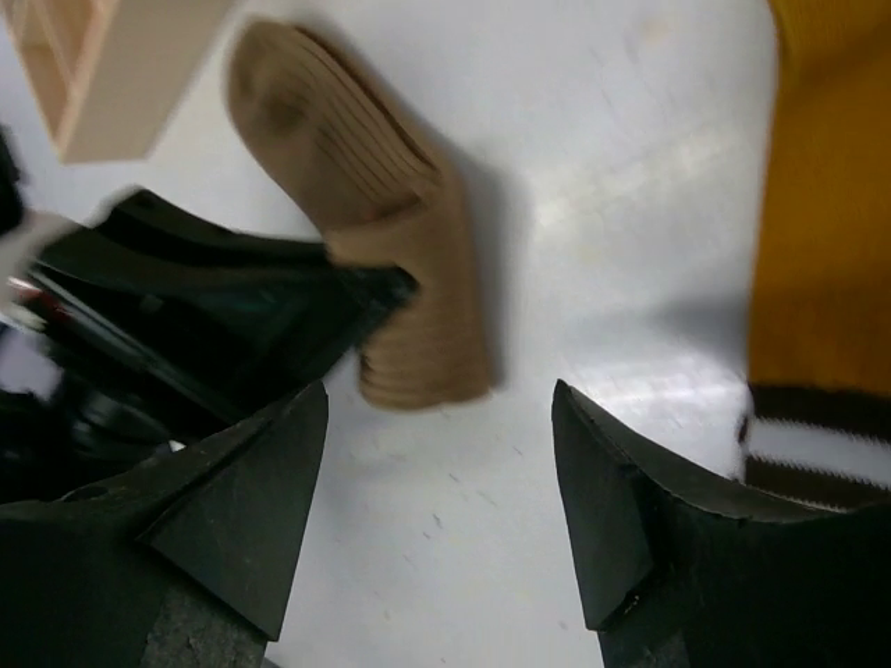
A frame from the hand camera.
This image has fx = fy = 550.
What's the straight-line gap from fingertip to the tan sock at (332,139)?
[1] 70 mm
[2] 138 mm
2
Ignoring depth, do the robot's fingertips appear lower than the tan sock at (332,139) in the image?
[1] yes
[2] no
1
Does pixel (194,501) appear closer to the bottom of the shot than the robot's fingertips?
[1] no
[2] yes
2
